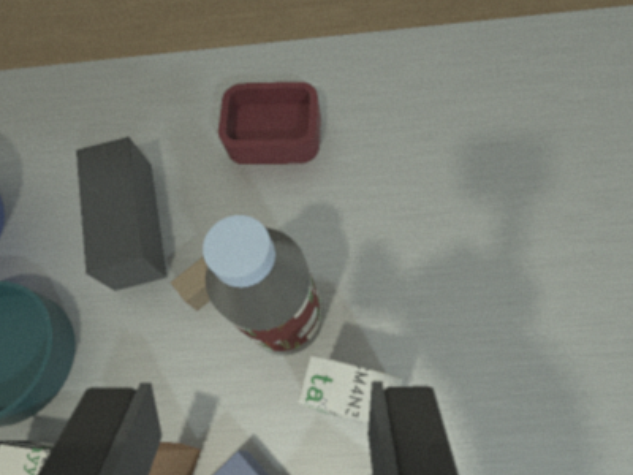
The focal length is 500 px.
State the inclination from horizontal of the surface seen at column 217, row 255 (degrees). about 0°
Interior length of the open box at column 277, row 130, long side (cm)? about 6 cm
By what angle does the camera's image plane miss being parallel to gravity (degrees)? about 66°
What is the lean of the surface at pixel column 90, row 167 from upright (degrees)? about 90°
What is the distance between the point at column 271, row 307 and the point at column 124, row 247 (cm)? about 14 cm
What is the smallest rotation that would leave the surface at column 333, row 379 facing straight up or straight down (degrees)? about 0°
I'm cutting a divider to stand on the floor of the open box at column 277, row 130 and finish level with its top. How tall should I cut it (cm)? about 2 cm
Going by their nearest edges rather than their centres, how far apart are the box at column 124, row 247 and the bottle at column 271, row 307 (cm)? about 6 cm
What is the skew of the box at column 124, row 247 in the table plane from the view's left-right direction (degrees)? about 77°
